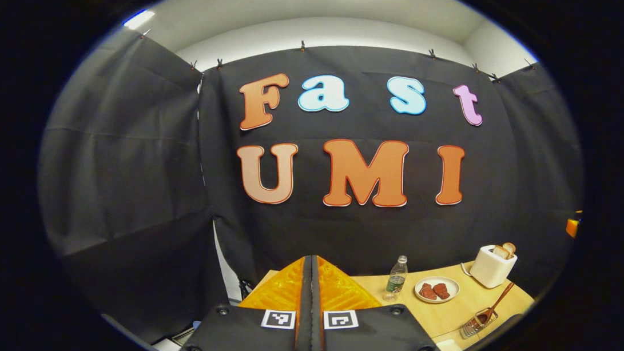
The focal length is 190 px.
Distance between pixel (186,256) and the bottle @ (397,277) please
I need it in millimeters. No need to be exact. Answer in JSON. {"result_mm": 895}
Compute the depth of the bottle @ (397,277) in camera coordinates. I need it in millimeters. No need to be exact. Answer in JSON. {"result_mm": 469}
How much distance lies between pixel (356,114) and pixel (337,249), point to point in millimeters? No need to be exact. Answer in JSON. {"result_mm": 691}
